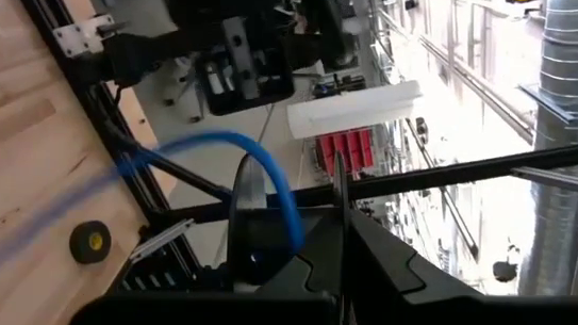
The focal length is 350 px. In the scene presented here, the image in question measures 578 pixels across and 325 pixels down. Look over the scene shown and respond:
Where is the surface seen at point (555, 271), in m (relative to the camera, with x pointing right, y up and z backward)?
(2.339, -0.955, -2.866)

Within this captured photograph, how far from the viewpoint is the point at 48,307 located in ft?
1.798

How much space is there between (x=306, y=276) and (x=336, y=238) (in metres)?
0.020

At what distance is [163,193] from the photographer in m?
0.888

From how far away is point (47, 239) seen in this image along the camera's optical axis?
57.1 centimetres

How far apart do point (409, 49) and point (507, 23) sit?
191.2cm

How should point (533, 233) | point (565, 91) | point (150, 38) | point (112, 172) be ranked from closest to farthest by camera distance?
point (150, 38) < point (112, 172) < point (565, 91) < point (533, 233)

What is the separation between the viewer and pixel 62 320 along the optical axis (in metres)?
0.567

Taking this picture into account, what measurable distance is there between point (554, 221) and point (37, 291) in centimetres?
339.3

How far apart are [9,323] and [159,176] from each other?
441 mm

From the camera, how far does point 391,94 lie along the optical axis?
205.17 inches

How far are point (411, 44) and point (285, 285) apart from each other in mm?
5901

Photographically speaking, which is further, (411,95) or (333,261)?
(411,95)

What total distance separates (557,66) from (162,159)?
2.671 metres

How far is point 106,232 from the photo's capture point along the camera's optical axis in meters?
0.678

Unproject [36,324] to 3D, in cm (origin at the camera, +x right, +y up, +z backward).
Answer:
(-37.5, -24.1, -52.7)

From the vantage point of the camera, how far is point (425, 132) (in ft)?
17.722

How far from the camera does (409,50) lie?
210.80 inches

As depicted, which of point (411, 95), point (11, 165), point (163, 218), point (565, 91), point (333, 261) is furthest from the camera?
point (411, 95)

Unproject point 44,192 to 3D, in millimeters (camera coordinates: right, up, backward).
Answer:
(-400, -49, -580)

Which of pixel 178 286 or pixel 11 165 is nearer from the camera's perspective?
pixel 11 165

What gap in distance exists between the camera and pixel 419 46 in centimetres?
528.8
